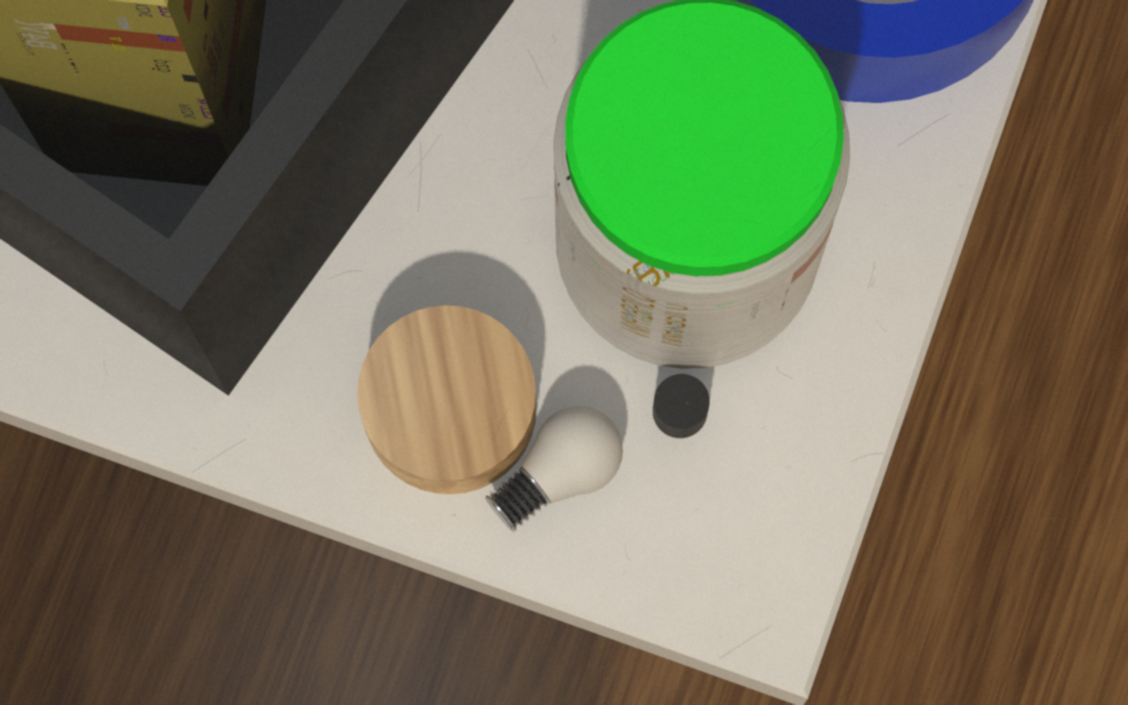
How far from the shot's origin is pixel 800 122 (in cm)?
84.4

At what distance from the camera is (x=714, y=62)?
848 millimetres

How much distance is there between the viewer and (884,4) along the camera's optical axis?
0.934m

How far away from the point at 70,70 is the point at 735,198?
18.0cm

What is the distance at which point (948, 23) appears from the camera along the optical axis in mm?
933

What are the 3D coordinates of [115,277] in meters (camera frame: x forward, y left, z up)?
(0.868, 0.120, 0.020)

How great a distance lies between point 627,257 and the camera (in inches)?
33.65

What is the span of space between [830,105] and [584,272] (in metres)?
0.094

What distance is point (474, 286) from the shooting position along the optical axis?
967 mm

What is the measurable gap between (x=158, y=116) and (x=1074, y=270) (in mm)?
1065

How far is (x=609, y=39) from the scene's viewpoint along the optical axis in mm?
850

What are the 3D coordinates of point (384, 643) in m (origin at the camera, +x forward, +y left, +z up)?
(1.837, 0.102, -0.165)

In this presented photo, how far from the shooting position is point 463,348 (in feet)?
3.076

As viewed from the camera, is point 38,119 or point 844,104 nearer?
point 38,119

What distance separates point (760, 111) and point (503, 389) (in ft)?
0.443

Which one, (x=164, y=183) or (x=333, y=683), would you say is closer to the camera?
(x=164, y=183)

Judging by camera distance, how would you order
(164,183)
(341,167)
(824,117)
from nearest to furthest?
1. (824,117)
2. (341,167)
3. (164,183)
